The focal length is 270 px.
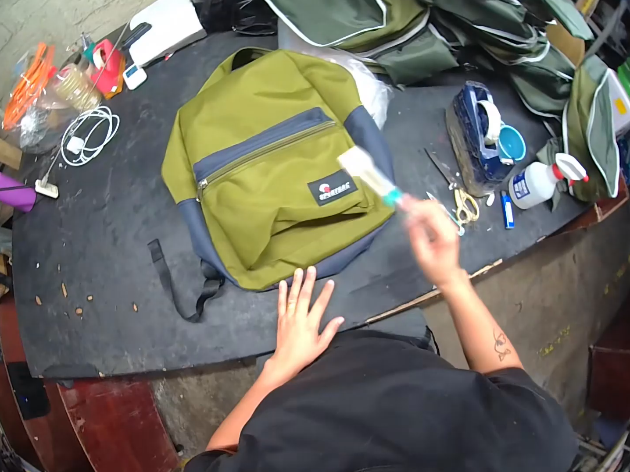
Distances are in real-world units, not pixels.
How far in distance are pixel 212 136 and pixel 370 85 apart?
30.8cm

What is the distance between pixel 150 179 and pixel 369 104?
47.1cm

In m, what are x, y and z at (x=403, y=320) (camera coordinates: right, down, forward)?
(0.182, 0.169, 0.509)

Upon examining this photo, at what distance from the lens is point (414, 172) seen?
489mm

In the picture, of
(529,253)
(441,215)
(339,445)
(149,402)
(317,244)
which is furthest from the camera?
(529,253)

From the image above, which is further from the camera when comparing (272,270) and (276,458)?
(272,270)

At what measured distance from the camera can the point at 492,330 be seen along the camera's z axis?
30.9cm

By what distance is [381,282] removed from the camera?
1.478 feet

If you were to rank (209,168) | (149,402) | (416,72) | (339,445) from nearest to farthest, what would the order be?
(339,445)
(209,168)
(416,72)
(149,402)

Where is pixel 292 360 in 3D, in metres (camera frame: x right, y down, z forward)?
(-0.032, 0.186, 0.373)

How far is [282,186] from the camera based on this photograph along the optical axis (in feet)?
1.219

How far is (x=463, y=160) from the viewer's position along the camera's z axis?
47.0 cm

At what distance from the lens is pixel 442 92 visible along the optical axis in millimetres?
523

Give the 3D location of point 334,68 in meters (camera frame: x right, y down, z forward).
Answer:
(0.041, -0.300, 0.417)

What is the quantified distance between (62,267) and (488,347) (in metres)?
0.889

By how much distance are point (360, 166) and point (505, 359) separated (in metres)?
0.344

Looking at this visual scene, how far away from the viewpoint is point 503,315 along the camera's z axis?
1.239 metres

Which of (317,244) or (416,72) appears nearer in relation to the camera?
(317,244)

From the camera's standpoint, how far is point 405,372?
234 millimetres

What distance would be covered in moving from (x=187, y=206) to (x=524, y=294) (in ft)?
5.451

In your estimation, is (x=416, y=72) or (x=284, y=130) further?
(x=416, y=72)

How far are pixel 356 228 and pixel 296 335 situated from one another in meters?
0.187

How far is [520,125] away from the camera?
19.71 inches
